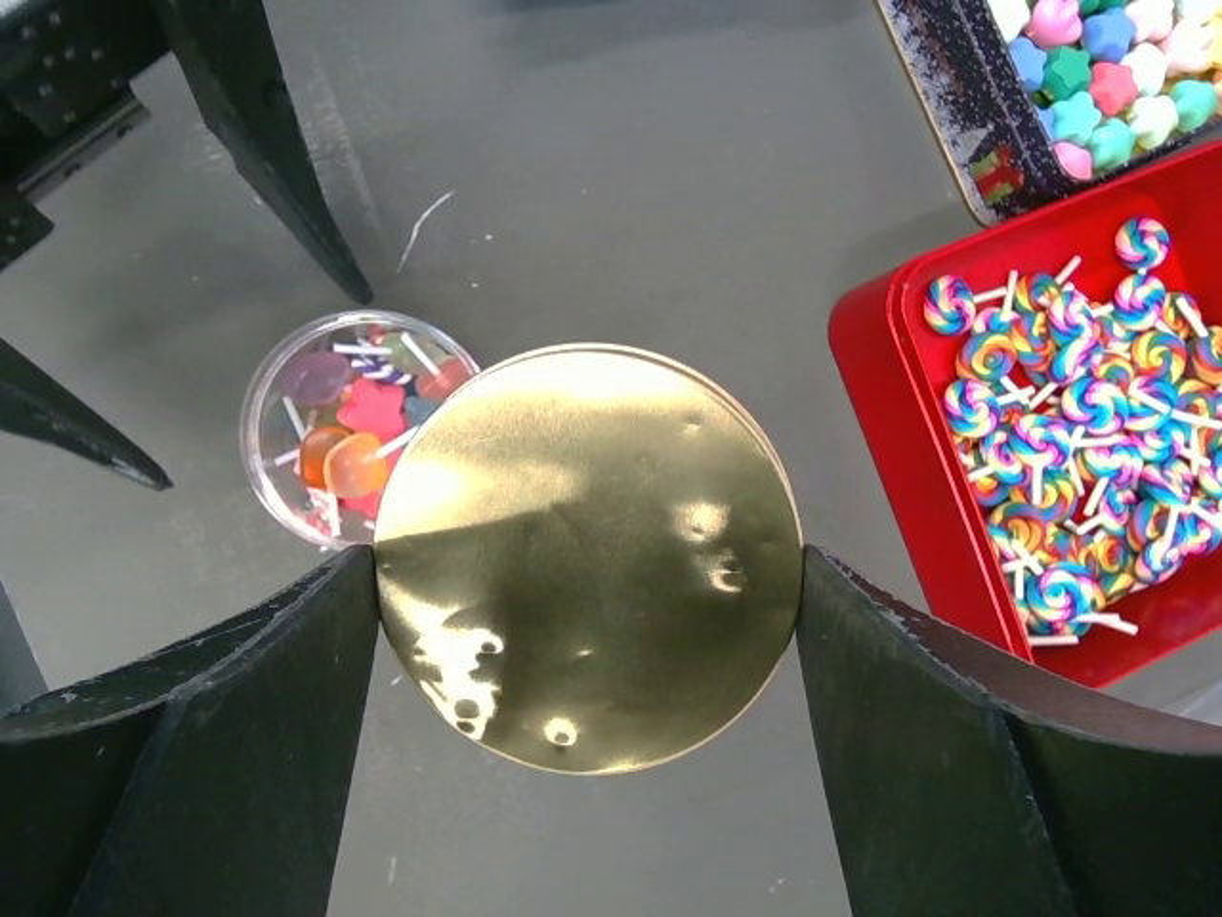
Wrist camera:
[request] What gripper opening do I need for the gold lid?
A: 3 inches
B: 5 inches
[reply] A
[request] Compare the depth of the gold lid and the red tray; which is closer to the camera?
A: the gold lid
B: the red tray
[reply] A
